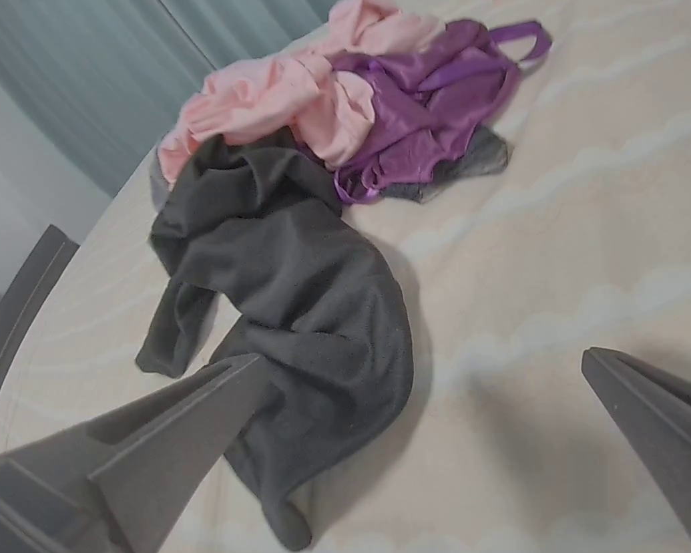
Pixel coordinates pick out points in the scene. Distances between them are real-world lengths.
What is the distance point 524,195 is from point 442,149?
0.211 feet

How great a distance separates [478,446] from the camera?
0.416ft

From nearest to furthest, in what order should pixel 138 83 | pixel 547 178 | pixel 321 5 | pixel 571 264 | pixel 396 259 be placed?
pixel 571 264
pixel 547 178
pixel 396 259
pixel 321 5
pixel 138 83

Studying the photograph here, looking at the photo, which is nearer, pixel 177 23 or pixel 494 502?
pixel 494 502

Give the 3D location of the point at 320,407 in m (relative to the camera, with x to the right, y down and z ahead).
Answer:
(-0.012, 0.057, 0.154)

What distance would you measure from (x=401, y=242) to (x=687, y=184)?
0.160 m

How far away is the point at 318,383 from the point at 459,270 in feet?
0.287

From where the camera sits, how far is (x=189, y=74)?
1535mm

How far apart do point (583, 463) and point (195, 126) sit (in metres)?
0.313

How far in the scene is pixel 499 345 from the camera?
14.1cm

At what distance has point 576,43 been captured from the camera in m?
0.194

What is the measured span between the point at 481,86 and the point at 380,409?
22.1 centimetres

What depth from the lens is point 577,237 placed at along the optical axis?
13.7 cm

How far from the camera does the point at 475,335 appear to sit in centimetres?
15.0

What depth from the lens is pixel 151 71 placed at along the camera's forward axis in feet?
5.084

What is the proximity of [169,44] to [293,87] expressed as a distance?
1720 mm

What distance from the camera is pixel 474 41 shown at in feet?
0.811

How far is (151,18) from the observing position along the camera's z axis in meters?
1.292

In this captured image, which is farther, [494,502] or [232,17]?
[232,17]

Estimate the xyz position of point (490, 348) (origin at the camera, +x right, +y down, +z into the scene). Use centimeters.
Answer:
(6.1, 3.3, 14.3)

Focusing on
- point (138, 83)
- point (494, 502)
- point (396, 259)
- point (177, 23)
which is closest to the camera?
point (494, 502)

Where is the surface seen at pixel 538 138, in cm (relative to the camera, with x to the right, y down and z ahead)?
(11.7, -8.0, 17.7)

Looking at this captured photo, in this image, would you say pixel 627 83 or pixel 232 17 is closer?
pixel 627 83
